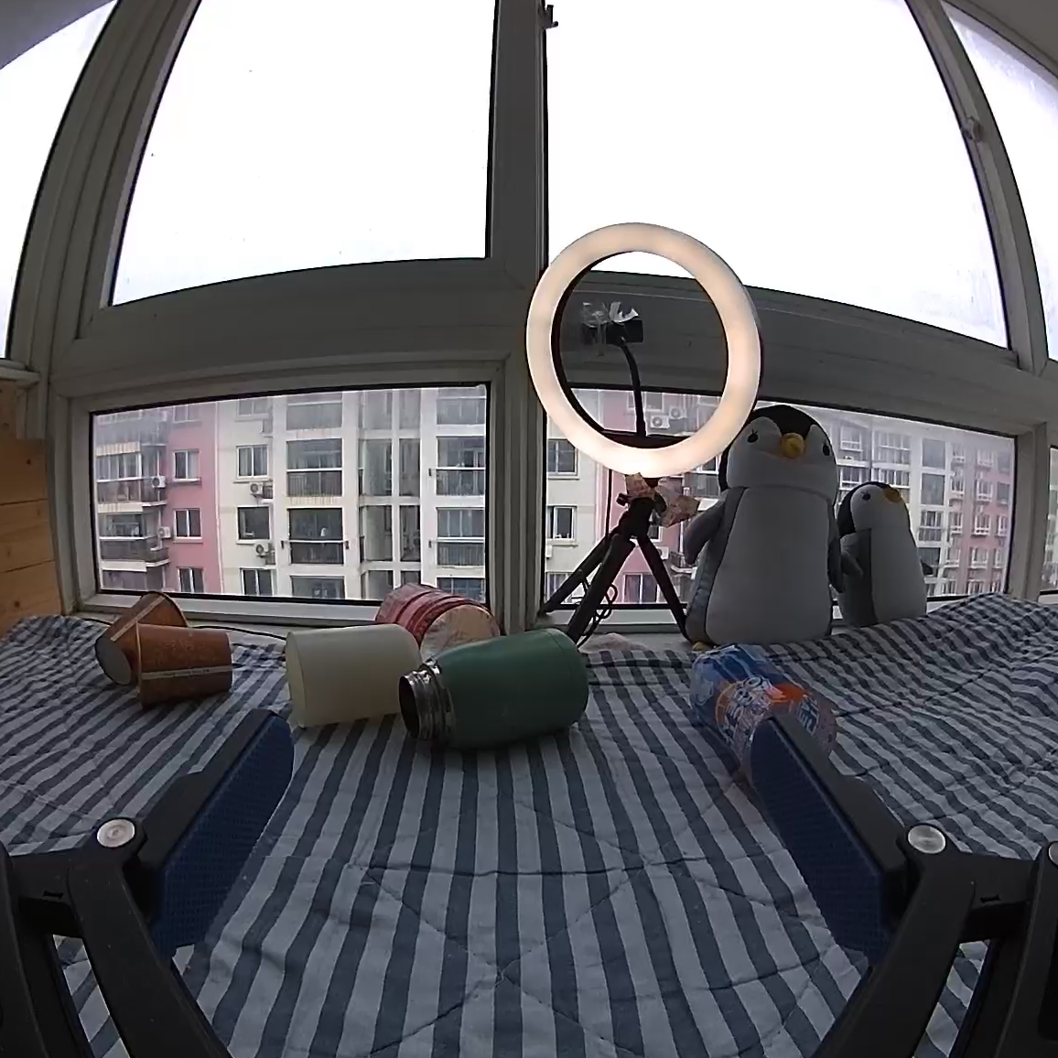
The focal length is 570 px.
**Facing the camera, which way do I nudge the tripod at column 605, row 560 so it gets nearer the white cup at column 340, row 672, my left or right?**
Right

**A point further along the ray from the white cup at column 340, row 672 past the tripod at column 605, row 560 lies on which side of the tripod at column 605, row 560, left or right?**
Right

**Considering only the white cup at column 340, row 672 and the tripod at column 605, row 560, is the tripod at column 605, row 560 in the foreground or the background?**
The background

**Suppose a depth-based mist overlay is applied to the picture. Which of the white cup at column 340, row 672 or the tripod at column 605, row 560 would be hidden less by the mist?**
The white cup

